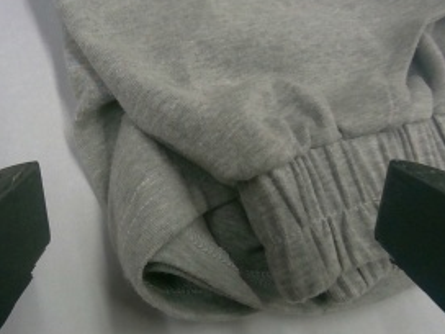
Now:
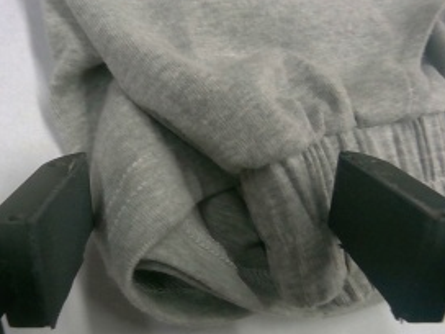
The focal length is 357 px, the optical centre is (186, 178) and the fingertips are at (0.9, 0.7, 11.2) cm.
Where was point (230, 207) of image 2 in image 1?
[233, 217]
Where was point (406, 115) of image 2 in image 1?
[388, 125]
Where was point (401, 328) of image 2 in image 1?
[409, 325]
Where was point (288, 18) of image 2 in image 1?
[278, 46]
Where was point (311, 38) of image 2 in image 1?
[301, 61]
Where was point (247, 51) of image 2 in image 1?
[242, 78]
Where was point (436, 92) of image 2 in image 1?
[419, 102]
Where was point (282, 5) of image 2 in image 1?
[271, 35]
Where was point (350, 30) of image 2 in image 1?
[339, 50]
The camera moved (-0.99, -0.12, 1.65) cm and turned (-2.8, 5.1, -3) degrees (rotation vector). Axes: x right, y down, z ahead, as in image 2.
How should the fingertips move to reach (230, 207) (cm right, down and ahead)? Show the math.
In image 1: (233, 217)
Lens distortion: small
Corrected for the turn = (233, 217) rotated by (2.8, -5.1, 3) degrees = (199, 201)
Parallax in x = 199 - 230 = -31 px
Pixels from centre = 199 - 186 = 13 px
Depth = (focal length × move right - pixels from centre × move ahead) / parallax = (357 × (-0.99) - 13 × 1.65) / (-31) = (-353.43 - 21.45) / (-31) = -374.88 / (-31) = 12.1 cm
Right of the camera = (x - centre x) × depth / focal length = (230 - 186) × 12.1 / 357 = 1.5 cm
Down from the camera = (y - centre y) × depth / focal length = (207 - 178) × 12.1 / 357 = 1.0 cm
From the fingertips = (right, down, depth) - fingertips = (1.5, 1.0, 12.1) - (0.9, 0.7, 11.2) = (0.6, 0.3, 0.9) cm
Between the fingers? maybe
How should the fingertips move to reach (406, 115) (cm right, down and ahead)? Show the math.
In image 1: (388, 125)
Lens distortion: small
Corrected for the turn = (388, 125) rotated by (2.8, -5.1, 3) degrees = (352, 119)
Parallax in x = 352 - 406 = -54 px
Pixels from centre = 352 - 186 = 166 px
Depth = (focal length × move right - pixels from centre × move ahead) / parallax = (357 × (-0.99) - 166 × 1.65) / (-54) = (-353.43 - 273.9) / (-54) = -627.33 / (-54) = 11.6 cm
Right of the camera = (x - centre x) × depth / focal length = (406 - 186) × 11.6 / 357 = 7.1 cm
Down from the camera = (y - centre y) × depth / focal length = (115 - 178) × 11.6 / 357 = -2.0 cm
From the fingertips = (right, down, depth) - fingertips = (7.1, -2.0, 11.6) - (0.9, 0.7, 11.2) = (6.2, -2.7, 0.4) cm
Between the fingers? no
